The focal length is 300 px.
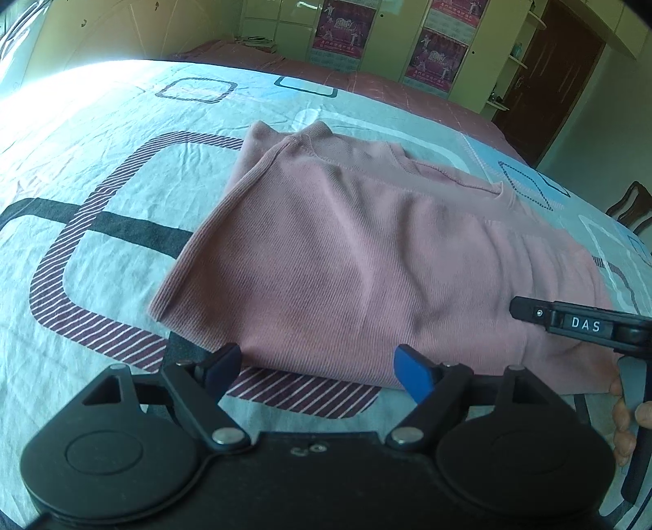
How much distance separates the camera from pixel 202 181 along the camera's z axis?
24.6 centimetres

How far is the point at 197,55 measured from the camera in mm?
1182

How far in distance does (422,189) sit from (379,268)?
0.144 meters

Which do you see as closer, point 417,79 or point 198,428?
point 198,428

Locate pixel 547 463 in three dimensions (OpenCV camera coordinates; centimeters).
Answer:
(4.8, 3.9, 4.1)

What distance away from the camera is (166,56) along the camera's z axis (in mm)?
1043

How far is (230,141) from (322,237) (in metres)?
0.166

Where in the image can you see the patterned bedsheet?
(102, 171)

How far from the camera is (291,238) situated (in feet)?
0.708

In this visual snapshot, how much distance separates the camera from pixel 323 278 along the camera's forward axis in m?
0.202

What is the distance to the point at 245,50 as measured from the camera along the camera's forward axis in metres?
1.421

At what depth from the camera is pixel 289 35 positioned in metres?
1.784

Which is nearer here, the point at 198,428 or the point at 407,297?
the point at 198,428

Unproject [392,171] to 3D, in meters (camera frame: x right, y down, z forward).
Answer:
(0.078, -0.113, 0.305)

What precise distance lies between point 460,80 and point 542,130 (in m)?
1.394

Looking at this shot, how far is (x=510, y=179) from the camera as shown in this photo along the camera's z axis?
0.427m

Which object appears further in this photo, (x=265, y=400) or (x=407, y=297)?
(x=407, y=297)

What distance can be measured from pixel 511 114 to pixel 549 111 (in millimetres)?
517
